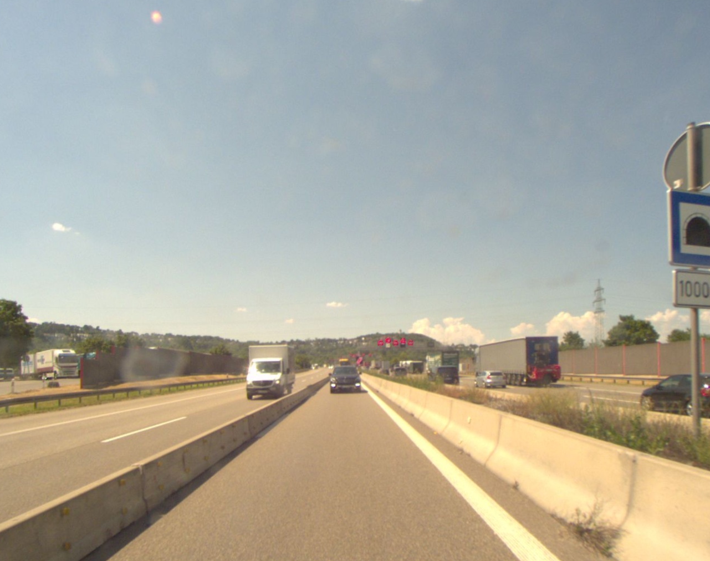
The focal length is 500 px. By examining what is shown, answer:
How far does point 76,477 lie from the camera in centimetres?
786

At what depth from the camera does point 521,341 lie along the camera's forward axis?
41006 millimetres

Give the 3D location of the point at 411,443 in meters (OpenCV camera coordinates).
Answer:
(1.21, 3.47, 10.34)

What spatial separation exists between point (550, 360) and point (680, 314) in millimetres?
35525

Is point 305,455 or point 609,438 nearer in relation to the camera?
point 609,438

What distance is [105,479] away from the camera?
7649 mm

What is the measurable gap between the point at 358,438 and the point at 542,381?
2985 centimetres

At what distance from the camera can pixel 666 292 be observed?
5544 millimetres

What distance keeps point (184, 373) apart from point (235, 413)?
49503mm

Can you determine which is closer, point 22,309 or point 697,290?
point 697,290

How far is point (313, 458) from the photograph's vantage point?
354 inches

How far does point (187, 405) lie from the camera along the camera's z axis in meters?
24.1

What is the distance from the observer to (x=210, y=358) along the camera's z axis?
77.7m

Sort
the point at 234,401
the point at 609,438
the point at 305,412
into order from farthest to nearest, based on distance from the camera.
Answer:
1. the point at 234,401
2. the point at 305,412
3. the point at 609,438

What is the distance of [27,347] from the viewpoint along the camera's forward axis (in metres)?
55.4

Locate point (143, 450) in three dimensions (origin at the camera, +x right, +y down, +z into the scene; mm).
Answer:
(-4647, 3708, 10457)

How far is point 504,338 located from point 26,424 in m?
37.8

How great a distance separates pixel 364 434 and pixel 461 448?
3568 millimetres

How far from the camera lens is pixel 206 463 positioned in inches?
297

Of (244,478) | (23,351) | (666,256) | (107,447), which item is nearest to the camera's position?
(666,256)

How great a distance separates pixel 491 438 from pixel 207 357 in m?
73.2

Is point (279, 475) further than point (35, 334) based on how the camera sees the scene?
No

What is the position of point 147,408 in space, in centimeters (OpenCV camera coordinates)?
(-977, 603, 2287)
